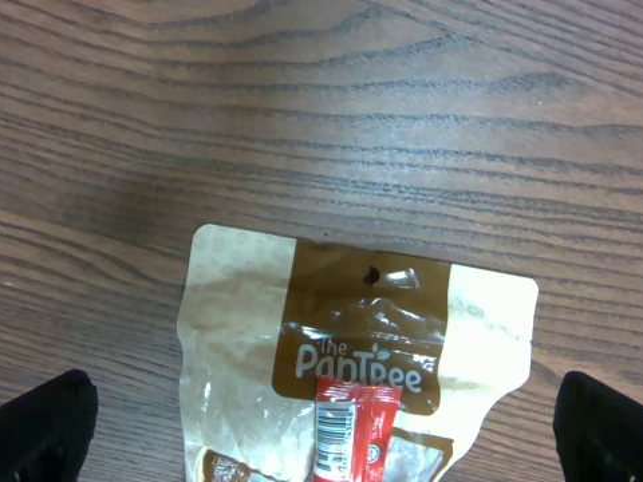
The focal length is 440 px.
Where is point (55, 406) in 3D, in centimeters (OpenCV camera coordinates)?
(-4.8, 3.0, 7.8)

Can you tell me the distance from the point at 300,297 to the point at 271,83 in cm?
8.9

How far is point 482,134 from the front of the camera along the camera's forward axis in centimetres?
18.7

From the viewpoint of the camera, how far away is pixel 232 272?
0.628ft

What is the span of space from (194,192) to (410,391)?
0.122m

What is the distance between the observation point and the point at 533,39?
18.0 centimetres

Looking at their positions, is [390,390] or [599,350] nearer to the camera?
[390,390]

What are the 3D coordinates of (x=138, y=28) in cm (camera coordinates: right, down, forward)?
(-7.2, -8.4, 17.1)

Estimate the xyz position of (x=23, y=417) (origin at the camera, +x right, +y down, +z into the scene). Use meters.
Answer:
(-0.049, 0.029, 0.071)

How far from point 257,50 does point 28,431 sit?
0.152 m

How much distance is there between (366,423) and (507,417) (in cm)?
8.7

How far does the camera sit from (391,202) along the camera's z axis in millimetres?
191

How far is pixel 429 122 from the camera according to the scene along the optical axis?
0.185 meters

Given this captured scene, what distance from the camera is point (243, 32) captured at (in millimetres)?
173

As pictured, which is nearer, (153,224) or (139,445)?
(153,224)

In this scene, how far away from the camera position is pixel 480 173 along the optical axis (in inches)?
7.49

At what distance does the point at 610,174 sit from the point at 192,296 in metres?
0.195

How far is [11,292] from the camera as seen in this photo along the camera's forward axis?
18.9 centimetres

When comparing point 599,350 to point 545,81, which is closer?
point 545,81

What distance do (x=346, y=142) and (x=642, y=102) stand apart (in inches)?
5.16

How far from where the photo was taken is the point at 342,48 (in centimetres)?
17.7
